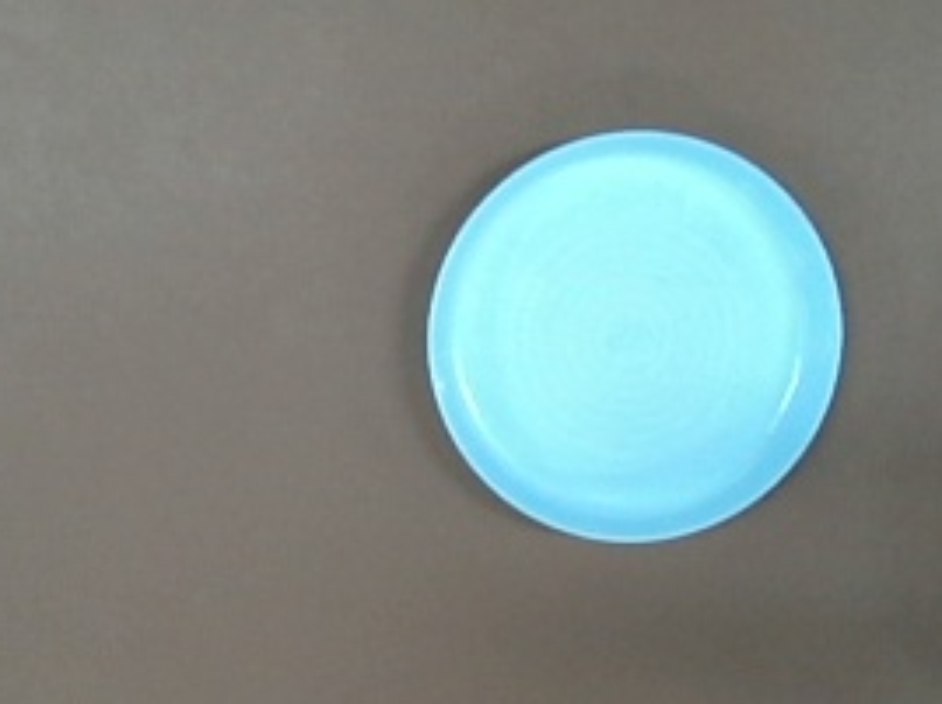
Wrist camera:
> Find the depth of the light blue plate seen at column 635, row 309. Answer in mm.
around 625mm
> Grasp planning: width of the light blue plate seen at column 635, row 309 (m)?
around 0.186m
